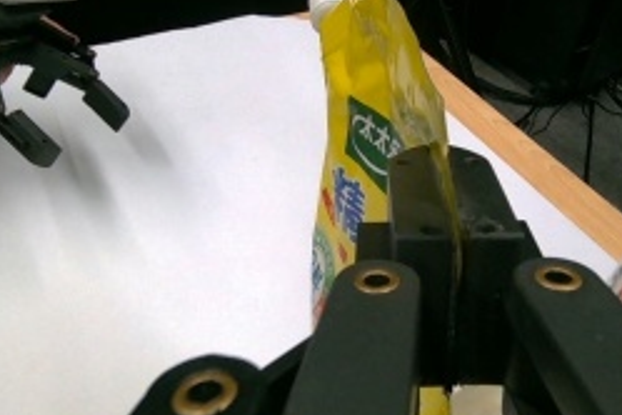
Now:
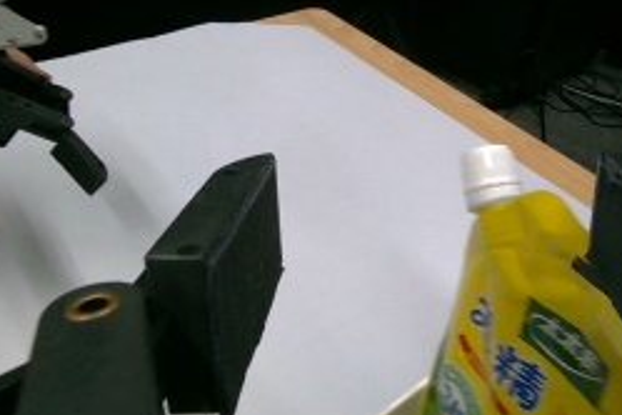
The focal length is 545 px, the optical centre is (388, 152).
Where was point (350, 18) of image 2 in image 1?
[404, 1]
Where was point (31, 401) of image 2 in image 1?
on the gripper
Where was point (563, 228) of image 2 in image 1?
hidden
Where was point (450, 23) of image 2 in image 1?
[506, 13]
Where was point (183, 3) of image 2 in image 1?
out of view
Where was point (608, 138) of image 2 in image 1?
out of view
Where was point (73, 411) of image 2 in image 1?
on the gripper
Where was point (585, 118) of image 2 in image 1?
out of view
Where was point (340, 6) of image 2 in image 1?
out of view
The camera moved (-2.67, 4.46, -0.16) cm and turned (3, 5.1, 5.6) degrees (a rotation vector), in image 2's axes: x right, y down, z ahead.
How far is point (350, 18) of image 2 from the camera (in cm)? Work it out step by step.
Match in image 1: (404, 1)
Lens distortion: small
With the camera's turn undone = (404, 1) rotated by (-3, -5.1, -5.6) degrees = (342, 32)
Disparity in y = 32 − 18 = 14 px
Pixels from centre = 32 − 152 = -120 px
Depth = (focal length × move down − pixels from centre × move ahead) ÷ disparity = (545 × 4.46 − (-120) × (-0.16)) ÷ 14 = (2430.7 − 19.2) ÷ 14 = 2411.5 ÷ 14 = 172.2 cm
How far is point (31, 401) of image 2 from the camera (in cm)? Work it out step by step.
Match in image 1: it moves with the camera, so can't triangulate
Depth ≈ 5.1 cm
